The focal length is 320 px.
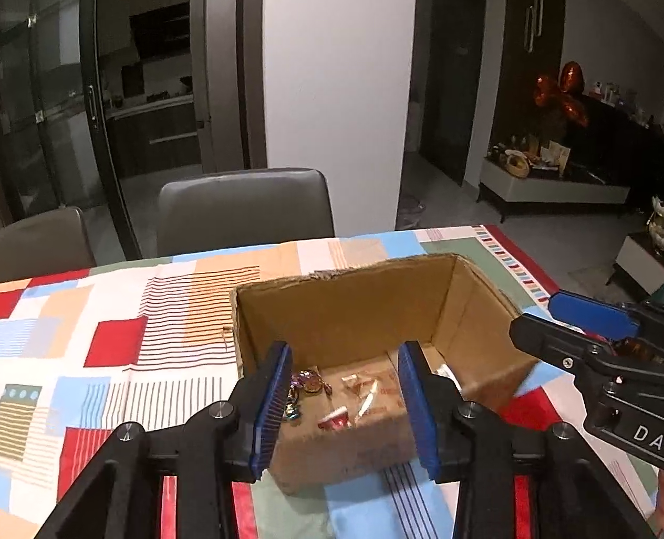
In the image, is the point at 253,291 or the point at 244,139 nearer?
the point at 253,291

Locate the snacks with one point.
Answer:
(335, 420)

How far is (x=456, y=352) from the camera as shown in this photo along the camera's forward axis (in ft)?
1.161

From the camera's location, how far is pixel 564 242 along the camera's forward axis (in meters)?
1.994

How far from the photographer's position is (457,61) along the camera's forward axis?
7.668 feet

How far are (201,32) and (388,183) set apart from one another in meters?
1.128

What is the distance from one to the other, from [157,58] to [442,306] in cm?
372.0

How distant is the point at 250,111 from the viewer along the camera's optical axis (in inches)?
43.87

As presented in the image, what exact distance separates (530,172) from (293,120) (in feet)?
5.982

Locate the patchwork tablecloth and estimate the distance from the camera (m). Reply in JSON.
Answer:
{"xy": [85, 346], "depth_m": 0.386}

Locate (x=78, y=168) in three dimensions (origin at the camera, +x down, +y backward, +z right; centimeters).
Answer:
(-47.6, -113.5, -122.2)

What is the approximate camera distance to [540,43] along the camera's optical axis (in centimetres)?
163.3

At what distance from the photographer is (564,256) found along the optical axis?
1.849 meters

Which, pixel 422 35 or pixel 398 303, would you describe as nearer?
pixel 398 303

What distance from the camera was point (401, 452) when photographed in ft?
0.808

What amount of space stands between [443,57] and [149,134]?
2.996m

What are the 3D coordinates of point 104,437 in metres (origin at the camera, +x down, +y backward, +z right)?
(0.203, -0.279, -0.277)

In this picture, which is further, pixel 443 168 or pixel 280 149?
pixel 443 168

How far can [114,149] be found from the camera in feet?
8.405

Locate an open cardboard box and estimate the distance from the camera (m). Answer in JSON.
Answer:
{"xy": [349, 309], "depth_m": 0.323}
